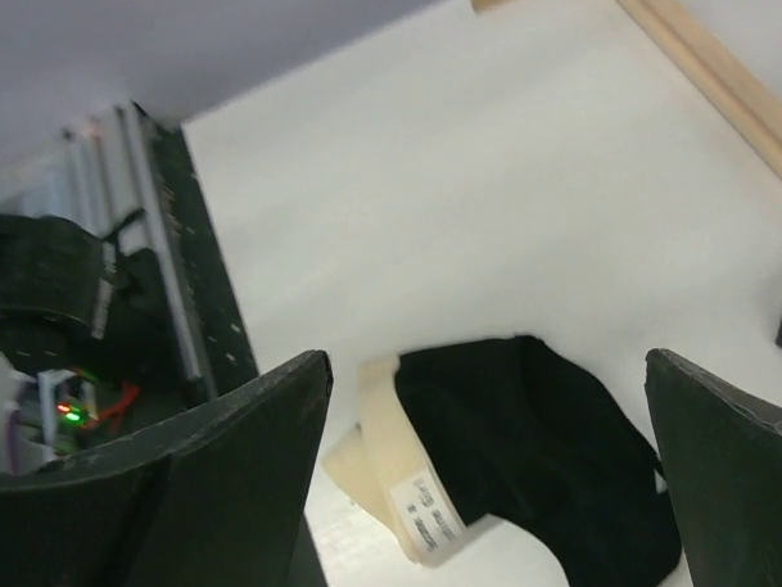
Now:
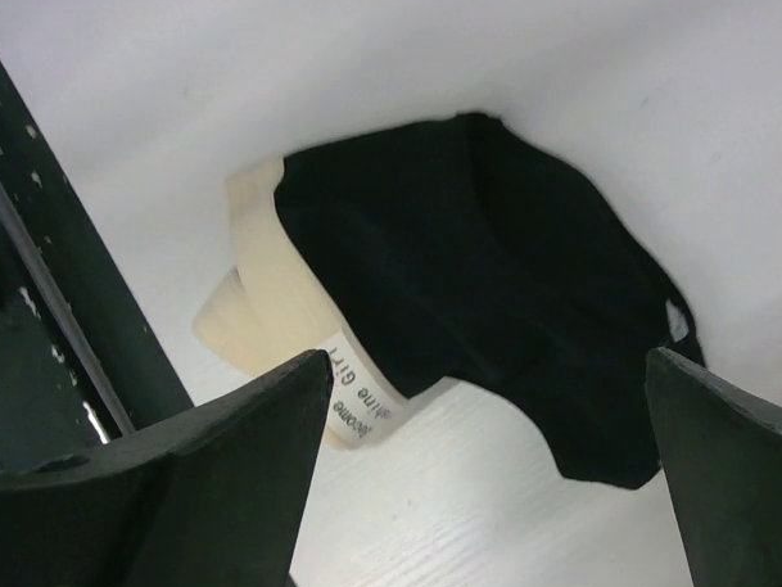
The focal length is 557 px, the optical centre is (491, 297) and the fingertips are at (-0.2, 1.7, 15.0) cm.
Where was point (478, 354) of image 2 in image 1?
[519, 492]
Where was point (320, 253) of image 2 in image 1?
[418, 415]
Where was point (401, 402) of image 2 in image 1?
[461, 527]
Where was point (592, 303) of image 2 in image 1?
[599, 465]
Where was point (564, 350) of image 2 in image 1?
[578, 493]
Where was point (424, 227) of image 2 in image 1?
[488, 404]
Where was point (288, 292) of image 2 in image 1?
[394, 439]
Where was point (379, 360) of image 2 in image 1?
[449, 490]
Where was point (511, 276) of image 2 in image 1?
[544, 441]
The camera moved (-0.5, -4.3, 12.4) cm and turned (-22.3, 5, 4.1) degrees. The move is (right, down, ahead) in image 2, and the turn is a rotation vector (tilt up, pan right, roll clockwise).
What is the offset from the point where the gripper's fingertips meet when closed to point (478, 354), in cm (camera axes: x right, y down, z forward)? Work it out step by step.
Same point in image 1: (519, 492)
Lens distortion: small
With the camera's turn undone = (519, 492) rotated by (22.3, -5, -4.1) degrees = (475, 267)
Shift in y = 267 - 354 = -87 px
Pixels from centre = 267 - 297 = -30 px
Depth = (focal length * move down - pixels from centre * move ahead) / shift = (557 * (-4.3) - (-30) * 12.4) / (-87) = (-2395.1 - (-372)) / (-87) = -2023.1 / (-87) = 23.3 cm
Right of the camera = (x - centre x) * depth / focal length = (478 - 491) * 23.3 / 557 = -0.5 cm
Down from the camera = (y - centre y) * depth / focal length = (354 - 297) * 23.3 / 557 = 2.4 cm
Offset = (right, down, depth) - fingertips = (-0.5, 2.4, 23.3) - (-0.2, 1.7, 15.0) = (-0.3, 0.7, 8.3) cm
Is that point where the fingertips would close? no
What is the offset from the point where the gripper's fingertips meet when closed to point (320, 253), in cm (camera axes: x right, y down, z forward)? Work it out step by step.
Same point in image 1: (418, 415)
Lens distortion: small
With the camera's turn undone = (418, 415) rotated by (22.3, -5, -4.1) degrees = (369, 202)
Shift in y = 202 - 253 = -51 px
Pixels from centre = 202 - 297 = -95 px
Depth = (focal length * move down - pixels from centre * move ahead) / shift = (557 * (-4.3) - (-95) * 12.4) / (-51) = (-2395.1 - (-1178)) / (-51) = -1217.1 / (-51) = 23.9 cm
Right of the camera = (x - centre x) * depth / focal length = (320 - 491) * 23.9 / 557 = -7.3 cm
Down from the camera = (y - centre y) * depth / focal length = (253 - 297) * 23.9 / 557 = -1.9 cm
Offset = (right, down, depth) - fingertips = (-7.3, -1.9, 23.9) - (-0.2, 1.7, 15.0) = (-7.1, -3.6, 8.9) cm
Is that point where the fingertips would close? no
